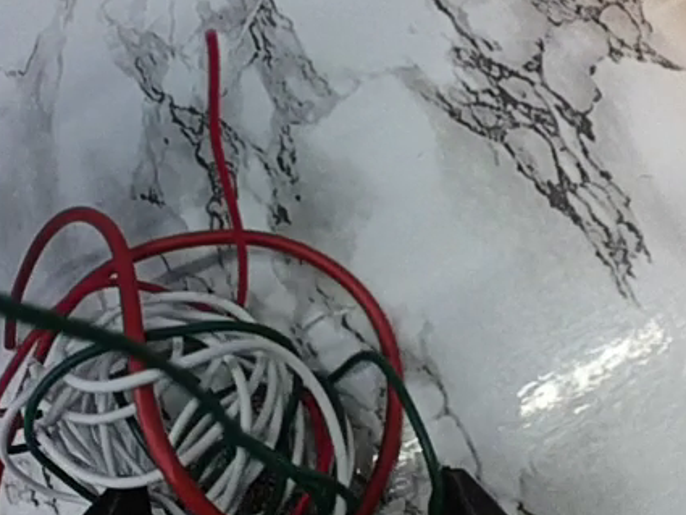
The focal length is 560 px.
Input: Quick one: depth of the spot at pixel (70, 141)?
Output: approx. 149 mm
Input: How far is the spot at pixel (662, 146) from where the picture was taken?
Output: approx. 109 mm
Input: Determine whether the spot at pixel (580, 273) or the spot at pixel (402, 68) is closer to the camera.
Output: the spot at pixel (580, 273)
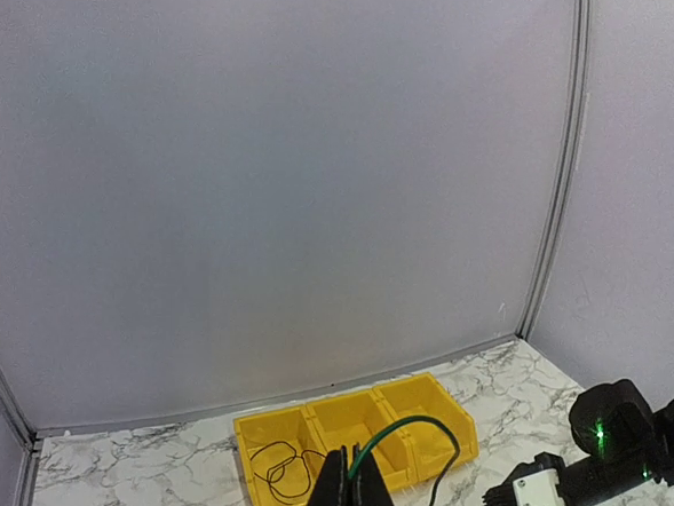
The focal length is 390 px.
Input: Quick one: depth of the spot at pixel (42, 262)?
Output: approx. 466 mm
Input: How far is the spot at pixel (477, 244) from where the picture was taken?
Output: approx. 768 mm
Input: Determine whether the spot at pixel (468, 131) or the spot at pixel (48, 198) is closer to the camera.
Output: the spot at pixel (48, 198)
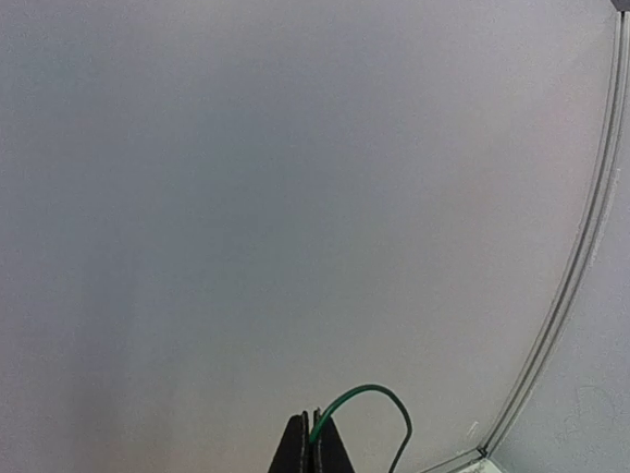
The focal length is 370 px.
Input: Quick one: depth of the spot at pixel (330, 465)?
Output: approx. 66 mm
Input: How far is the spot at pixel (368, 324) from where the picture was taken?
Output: approx. 375 mm
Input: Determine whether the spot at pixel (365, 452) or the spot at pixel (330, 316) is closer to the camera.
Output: the spot at pixel (330, 316)
